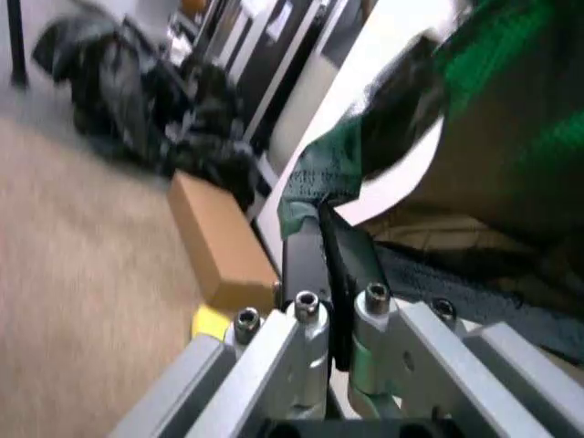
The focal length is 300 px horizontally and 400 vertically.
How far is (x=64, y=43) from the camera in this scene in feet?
1.987

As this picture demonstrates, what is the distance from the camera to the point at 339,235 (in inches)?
4.91

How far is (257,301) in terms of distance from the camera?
659 millimetres

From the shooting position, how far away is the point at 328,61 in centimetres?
114.3

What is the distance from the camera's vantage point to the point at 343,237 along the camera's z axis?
124 mm

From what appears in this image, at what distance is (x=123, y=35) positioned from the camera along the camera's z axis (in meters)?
0.661
